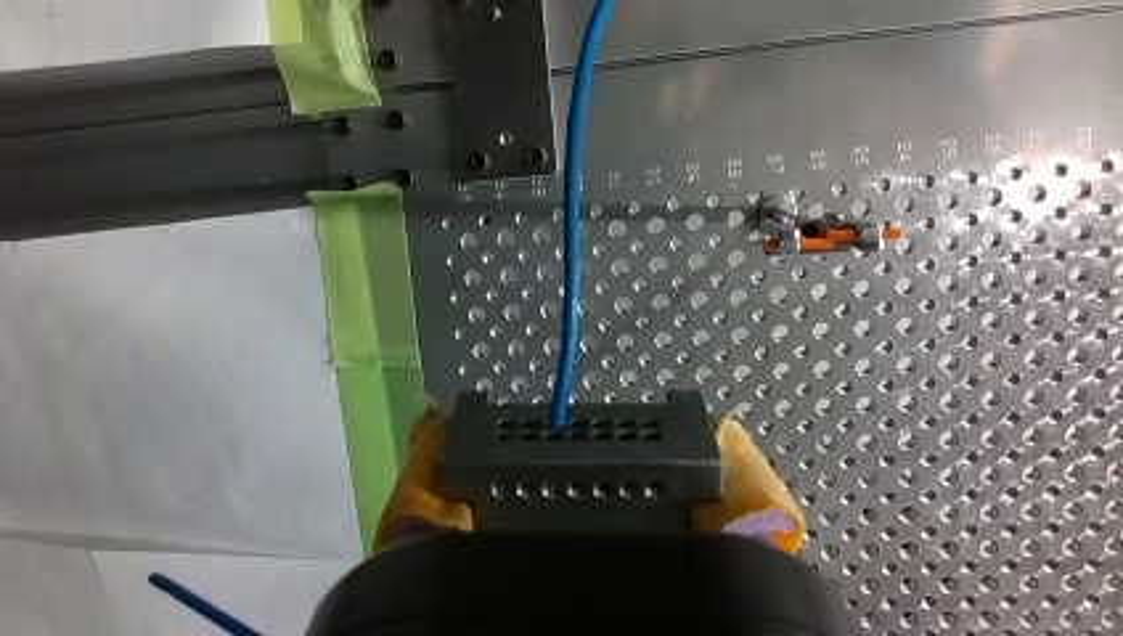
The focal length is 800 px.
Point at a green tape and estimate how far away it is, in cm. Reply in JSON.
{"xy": [316, 33], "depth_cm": 40.9}
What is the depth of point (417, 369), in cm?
44.3
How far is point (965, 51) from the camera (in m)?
0.373
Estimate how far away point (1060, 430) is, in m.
0.400
